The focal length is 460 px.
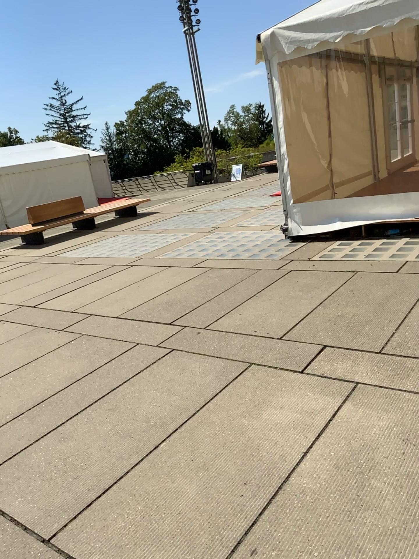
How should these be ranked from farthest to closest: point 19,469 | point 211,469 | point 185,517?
point 19,469, point 211,469, point 185,517

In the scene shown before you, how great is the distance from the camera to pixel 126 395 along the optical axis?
311 cm

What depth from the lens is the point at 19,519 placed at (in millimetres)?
2141

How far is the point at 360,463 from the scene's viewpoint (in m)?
2.13

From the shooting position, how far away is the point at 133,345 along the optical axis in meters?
3.95

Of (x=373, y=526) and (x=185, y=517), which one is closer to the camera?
(x=373, y=526)

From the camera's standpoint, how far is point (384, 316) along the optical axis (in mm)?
3682

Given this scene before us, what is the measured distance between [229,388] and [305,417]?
59cm

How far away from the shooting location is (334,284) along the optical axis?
15.0 feet

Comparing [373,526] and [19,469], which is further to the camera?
[19,469]

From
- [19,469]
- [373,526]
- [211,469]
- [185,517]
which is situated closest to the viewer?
[373,526]

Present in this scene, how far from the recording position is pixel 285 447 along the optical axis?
2332 millimetres

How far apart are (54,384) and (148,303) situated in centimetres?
169

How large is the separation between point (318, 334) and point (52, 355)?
7.32 feet

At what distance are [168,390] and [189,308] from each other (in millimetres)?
1596

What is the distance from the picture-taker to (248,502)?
201 centimetres

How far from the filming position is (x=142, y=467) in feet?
7.73

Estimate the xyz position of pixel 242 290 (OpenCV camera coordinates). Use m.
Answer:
(0.35, 0.18, 4.84)

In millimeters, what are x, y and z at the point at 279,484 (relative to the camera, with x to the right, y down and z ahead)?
(318, 950, 2086)

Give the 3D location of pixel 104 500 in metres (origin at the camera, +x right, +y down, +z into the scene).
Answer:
(-0.48, 1.06, 2.17)

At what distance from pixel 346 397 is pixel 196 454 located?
3.07 ft

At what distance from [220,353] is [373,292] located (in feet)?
5.33
